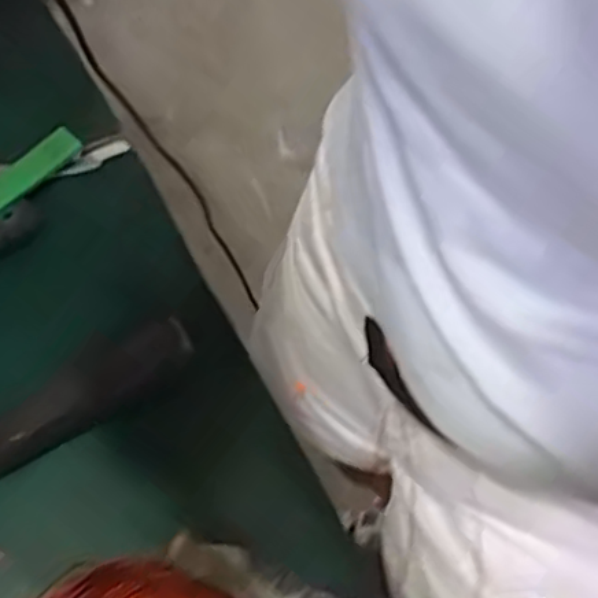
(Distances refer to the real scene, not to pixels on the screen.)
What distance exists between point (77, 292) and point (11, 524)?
20.6 cm

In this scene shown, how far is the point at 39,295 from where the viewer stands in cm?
64.4

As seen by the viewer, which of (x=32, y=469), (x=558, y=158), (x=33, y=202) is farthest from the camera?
(x=33, y=202)

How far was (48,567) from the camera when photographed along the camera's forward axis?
52.4cm

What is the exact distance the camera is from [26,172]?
0.624 metres

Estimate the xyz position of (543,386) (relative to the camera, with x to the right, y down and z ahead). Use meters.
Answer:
(0.100, 0.036, 0.339)

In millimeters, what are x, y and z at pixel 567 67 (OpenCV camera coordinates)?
(68, -59, 213)

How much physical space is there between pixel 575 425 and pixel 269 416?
272 mm

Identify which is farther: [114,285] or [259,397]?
[114,285]

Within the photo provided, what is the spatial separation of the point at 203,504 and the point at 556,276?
0.342m

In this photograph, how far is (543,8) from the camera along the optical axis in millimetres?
209

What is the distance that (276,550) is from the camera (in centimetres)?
57.6

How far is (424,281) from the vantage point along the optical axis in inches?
13.98

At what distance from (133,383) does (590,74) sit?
1.320 feet

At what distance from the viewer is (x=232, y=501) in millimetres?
570

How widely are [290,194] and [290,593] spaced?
123.3 centimetres

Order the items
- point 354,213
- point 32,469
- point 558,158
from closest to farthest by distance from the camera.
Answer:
point 558,158 < point 354,213 < point 32,469

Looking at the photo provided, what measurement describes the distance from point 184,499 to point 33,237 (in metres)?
0.233

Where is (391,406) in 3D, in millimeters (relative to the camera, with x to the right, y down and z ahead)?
(52, 61, 469)

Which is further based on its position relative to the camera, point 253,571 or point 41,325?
point 41,325

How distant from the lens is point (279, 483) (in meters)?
0.583

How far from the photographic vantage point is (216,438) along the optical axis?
1.875 feet

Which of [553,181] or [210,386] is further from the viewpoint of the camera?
[210,386]
